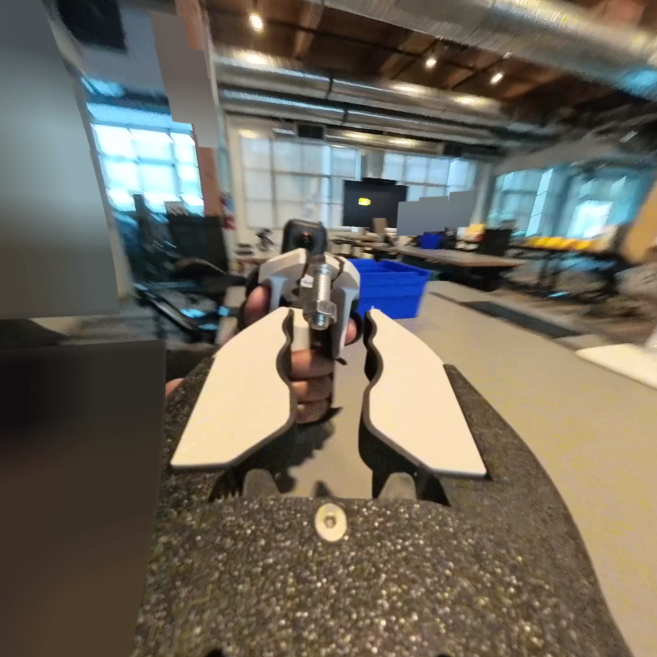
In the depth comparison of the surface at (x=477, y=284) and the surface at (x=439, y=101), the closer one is the surface at (x=477, y=284).
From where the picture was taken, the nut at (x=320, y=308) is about 0.13 metres away.
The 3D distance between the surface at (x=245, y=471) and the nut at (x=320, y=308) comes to 0.08 metres.
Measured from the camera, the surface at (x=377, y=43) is 3.58 metres away.
